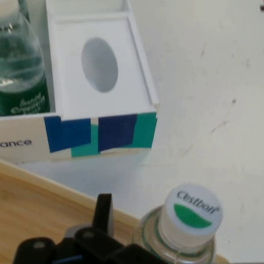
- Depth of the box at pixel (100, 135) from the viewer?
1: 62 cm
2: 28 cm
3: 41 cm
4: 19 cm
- 3
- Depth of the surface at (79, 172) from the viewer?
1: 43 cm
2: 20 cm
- 1
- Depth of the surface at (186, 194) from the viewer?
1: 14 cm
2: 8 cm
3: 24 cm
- 3
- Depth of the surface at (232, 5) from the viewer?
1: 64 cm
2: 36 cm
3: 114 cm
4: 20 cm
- 1
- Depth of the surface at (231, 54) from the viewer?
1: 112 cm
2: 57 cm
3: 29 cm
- 2
